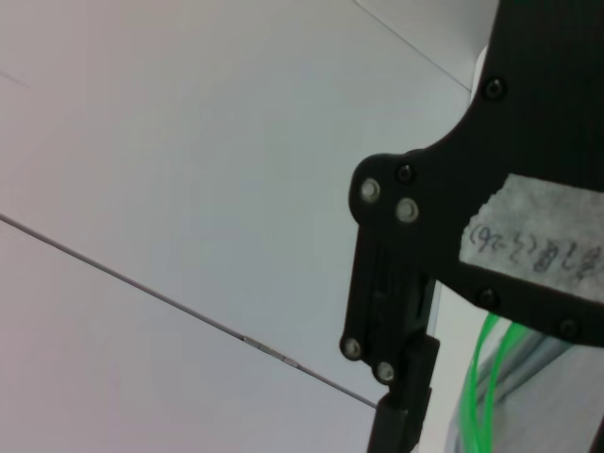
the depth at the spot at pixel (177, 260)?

Roughly 40.2cm.

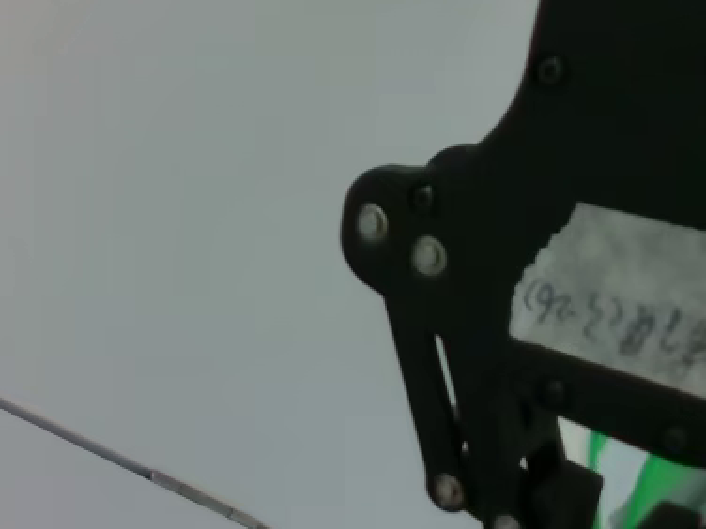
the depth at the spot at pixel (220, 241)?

Roughly 46.4cm.

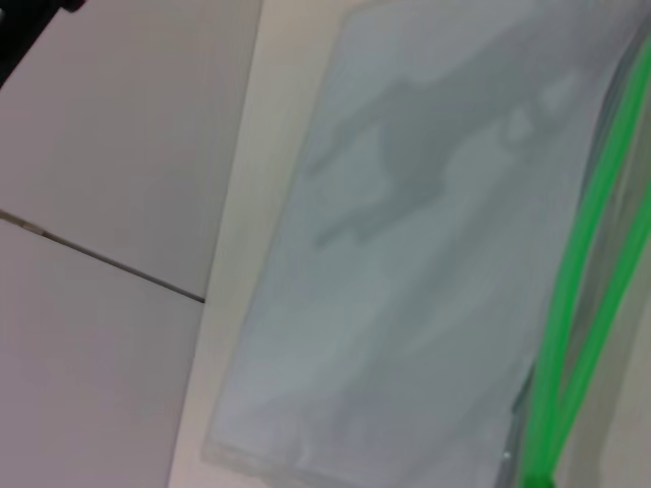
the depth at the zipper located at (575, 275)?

Roughly 25.9cm.

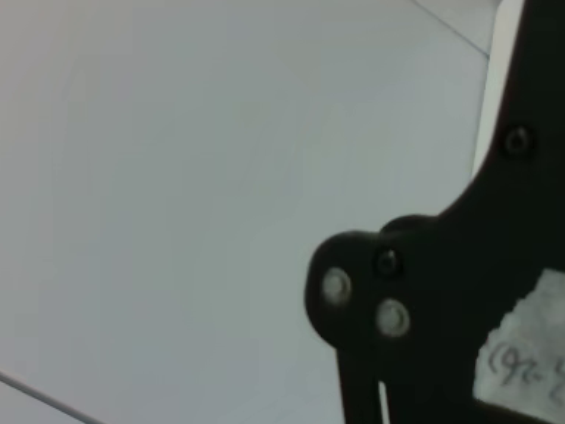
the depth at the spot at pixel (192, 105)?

Roughly 50.5cm.

